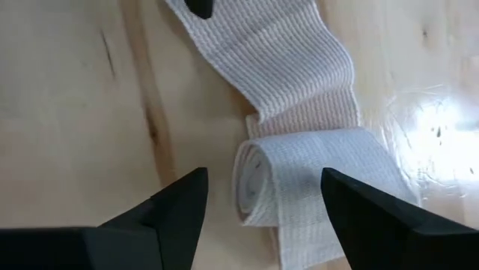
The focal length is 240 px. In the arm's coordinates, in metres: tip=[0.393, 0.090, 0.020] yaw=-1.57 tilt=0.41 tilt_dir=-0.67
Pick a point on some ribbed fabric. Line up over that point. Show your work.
Ribbed fabric: pixel (281, 161)
Spot straight below the gripper: (267, 177)
Offset right in the picture ≈ 0.007 m
Offset up in the picture ≈ 0.007 m
Picture right, in the arm's axes = (cos(yaw), sin(yaw)) = (cos(-1.57), sin(-1.57)) = (0.001, -1.000)
Picture up, in the arm's axes = (-sin(yaw), cos(yaw)) = (1.000, 0.001)
Move = offset right × picture right + offset up × picture up = 0.007 × (0.001, -1.000) + 0.007 × (1.000, 0.001) = (0.007, -0.007) m
Goal = tip + move = (0.393, 0.090) + (0.007, -0.007) = (0.400, 0.083) m
Distance to move = √(0.007² + (-0.007)²) = 0.010 m
Already lined up (within 0.02 m)? 0.010 < 0.02, so yes
